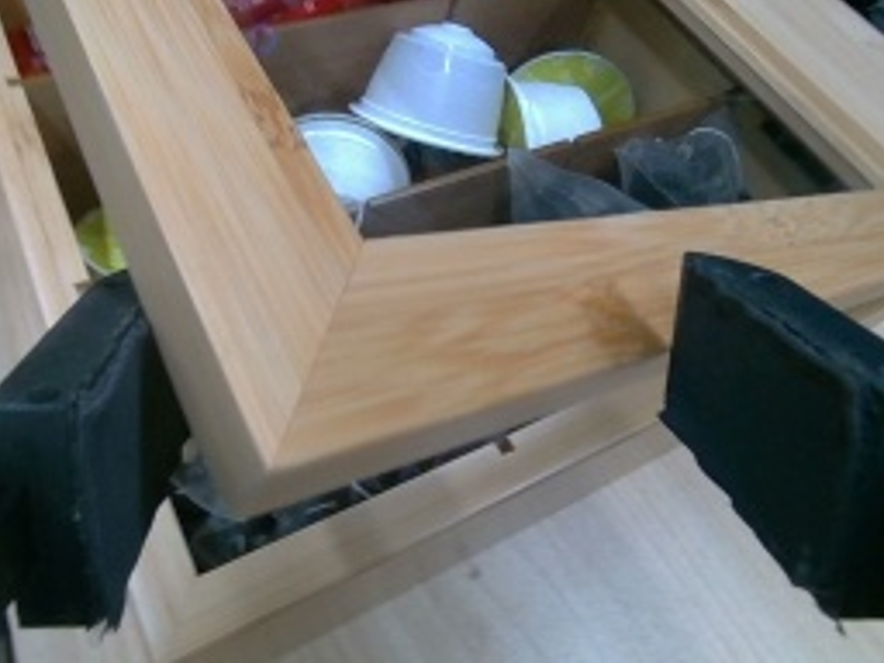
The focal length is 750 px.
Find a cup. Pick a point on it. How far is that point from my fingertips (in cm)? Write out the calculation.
Where the fingertips would meet: pixel (424, 292), depth ≈ 11.2 cm
Cup: pixel (433, 91), depth ≈ 22.9 cm
Forward = object depth − fingertip depth = 22.9 − 11.2 = 11.7 cm
Right of the fingertips ≈ 1.2 cm
Down from the fingertips ≈ -5.4 cm
Distance = √(forward² + right² + down²) = √(11.7² + 1.2² + (-5.4)²) = 12.9 cm
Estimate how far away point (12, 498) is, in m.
0.07
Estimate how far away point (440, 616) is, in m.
0.21
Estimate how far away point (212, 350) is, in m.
0.08
